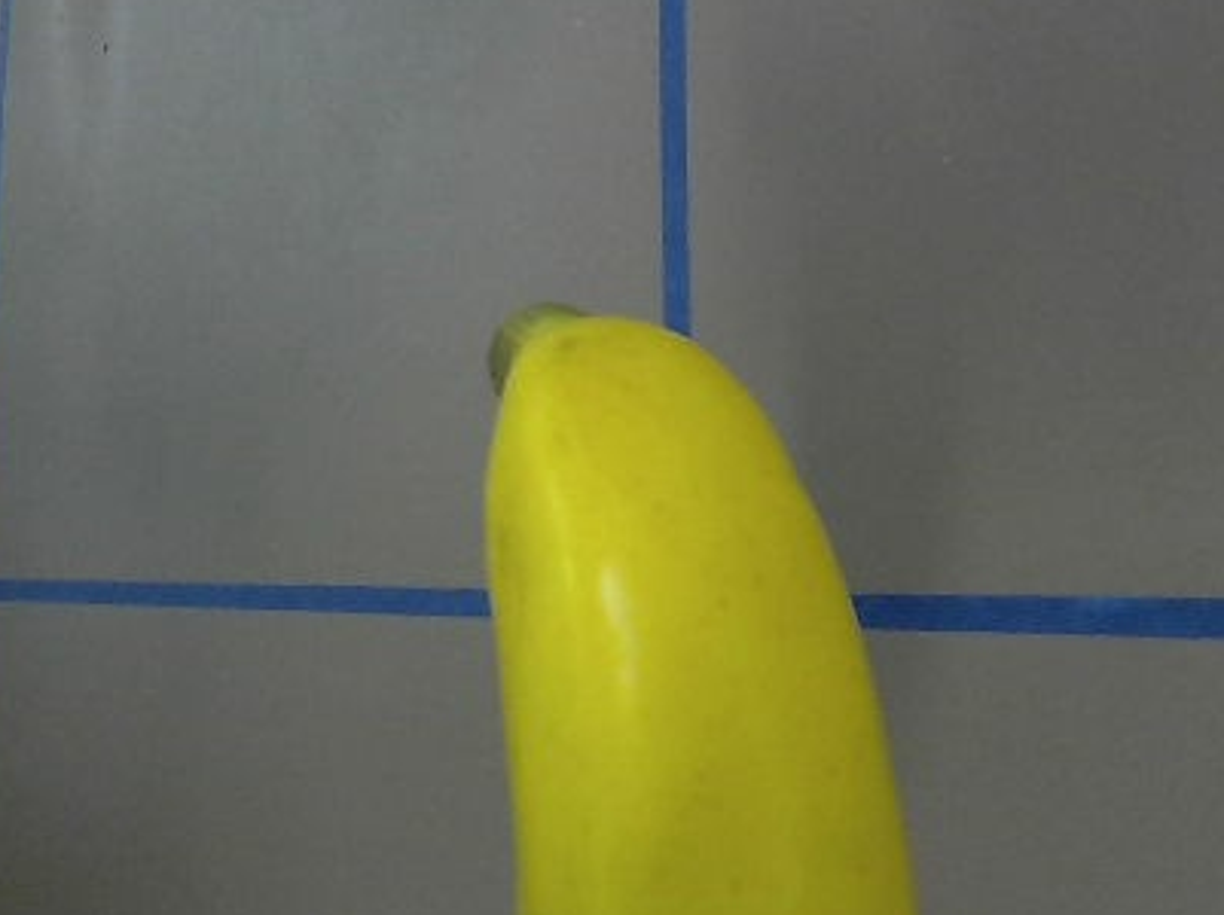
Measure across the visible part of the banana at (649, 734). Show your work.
Real span: about 3.7 cm
Edge pixels: (508, 745), (879, 717)
Apparent span = sqrt((879 - 508)^2 + (745 - 717)^2) = 372 px
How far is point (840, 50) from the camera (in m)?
0.417
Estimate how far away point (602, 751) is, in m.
0.133
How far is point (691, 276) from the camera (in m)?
0.440
